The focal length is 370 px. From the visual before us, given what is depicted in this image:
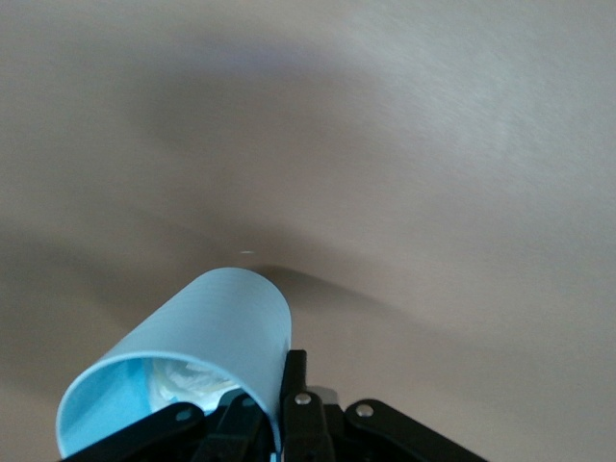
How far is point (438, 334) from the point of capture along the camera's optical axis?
20.3 cm

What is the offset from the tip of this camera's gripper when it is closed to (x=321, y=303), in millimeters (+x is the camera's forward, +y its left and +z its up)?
(37, -17, 22)

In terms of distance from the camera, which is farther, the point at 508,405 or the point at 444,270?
the point at 508,405

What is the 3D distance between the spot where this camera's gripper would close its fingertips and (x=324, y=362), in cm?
5.7

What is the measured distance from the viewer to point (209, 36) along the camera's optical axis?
0.514 ft

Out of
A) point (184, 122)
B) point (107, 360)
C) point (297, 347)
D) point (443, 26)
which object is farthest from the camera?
point (297, 347)

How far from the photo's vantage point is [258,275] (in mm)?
188

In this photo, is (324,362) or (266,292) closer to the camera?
(266,292)

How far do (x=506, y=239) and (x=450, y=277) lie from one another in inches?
1.28

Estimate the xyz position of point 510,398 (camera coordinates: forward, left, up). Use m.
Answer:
(0.216, -0.117, -0.097)

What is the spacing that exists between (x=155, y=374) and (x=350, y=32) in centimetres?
16.8

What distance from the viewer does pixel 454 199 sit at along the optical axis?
0.574 ft

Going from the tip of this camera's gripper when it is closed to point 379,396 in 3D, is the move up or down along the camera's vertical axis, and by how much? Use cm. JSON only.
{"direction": "down", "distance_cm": 3.8}

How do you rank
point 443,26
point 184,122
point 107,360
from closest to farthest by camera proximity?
point 107,360 < point 443,26 < point 184,122

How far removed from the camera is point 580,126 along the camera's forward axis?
0.523 feet

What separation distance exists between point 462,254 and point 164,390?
153 mm

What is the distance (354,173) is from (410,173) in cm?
2.6

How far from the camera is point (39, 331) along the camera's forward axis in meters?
0.222

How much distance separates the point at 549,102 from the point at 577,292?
97 mm

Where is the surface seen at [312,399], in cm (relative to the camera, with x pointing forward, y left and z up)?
(11.6, -0.1, -5.3)

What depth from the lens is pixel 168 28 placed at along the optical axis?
157mm

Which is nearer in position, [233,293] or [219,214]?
[233,293]

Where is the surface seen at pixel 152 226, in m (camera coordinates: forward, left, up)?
(0.191, 0.081, 0.003)

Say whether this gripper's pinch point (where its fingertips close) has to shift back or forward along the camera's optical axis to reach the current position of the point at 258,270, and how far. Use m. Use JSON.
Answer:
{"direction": "forward", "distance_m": 0.032}

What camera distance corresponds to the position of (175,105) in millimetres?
168

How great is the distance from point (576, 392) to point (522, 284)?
0.266 feet

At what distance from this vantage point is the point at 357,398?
0.224 m
